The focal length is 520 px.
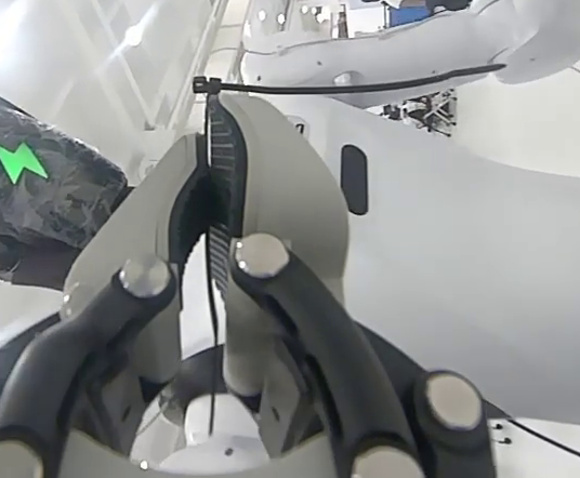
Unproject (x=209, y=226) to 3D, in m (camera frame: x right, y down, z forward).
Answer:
(-0.016, -0.003, 0.117)

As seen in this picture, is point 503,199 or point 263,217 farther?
point 503,199

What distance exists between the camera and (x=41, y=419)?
68mm

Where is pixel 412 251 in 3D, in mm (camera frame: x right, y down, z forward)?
(91, 7, 405)

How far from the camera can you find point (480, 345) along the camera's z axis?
411 millimetres

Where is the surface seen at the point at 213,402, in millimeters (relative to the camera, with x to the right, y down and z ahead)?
(-52, 118, 403)

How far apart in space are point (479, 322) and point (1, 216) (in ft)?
1.263

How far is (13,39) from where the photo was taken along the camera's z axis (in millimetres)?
3872

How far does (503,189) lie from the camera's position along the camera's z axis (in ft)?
1.498

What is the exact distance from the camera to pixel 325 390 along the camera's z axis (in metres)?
0.077

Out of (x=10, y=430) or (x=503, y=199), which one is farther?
(x=503, y=199)

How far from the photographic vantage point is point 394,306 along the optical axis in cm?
39.3

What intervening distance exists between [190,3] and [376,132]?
6307 mm

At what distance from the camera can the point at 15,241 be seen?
1.442 ft

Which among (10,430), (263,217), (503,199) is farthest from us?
(503,199)

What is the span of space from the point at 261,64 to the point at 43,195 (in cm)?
29.7

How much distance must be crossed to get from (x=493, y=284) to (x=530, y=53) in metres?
0.284

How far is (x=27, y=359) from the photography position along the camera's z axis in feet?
0.241

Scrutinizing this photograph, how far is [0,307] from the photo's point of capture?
4194 mm

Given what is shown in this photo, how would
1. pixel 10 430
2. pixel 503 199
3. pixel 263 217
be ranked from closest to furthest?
pixel 10 430
pixel 263 217
pixel 503 199

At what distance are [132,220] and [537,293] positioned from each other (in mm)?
381
